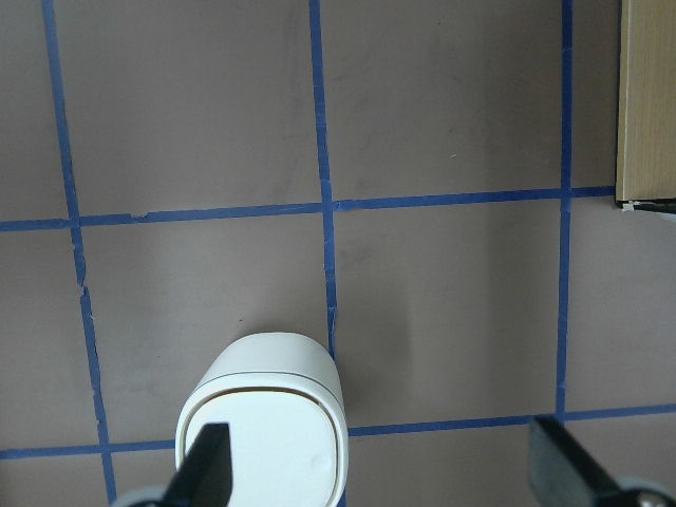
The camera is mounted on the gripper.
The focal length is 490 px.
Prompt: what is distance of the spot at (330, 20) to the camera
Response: approximately 17.7 in

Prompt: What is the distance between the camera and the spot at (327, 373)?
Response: approximately 16.9 in

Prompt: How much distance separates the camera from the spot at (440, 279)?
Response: approximately 19.4 in

